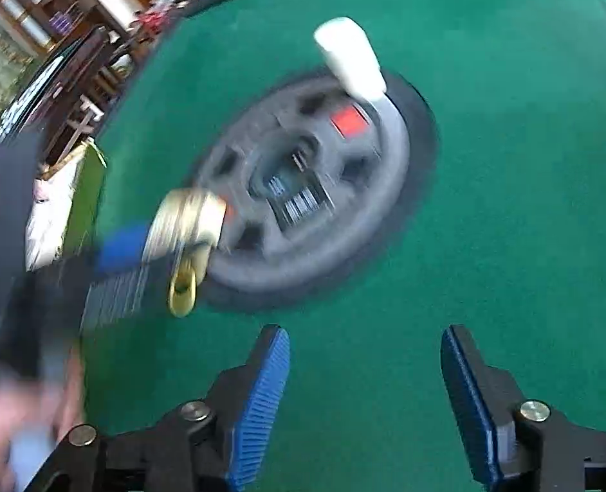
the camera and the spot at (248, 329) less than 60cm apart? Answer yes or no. yes
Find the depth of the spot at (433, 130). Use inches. The spot at (433, 130) sits about 9.8in away.
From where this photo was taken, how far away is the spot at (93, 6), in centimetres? Somewhere near 244.3cm.
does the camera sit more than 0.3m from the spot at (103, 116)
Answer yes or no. yes
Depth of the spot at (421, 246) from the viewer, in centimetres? I'd estimate 21.7cm.
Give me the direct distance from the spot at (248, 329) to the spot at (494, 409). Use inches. Estimated: 7.7in.
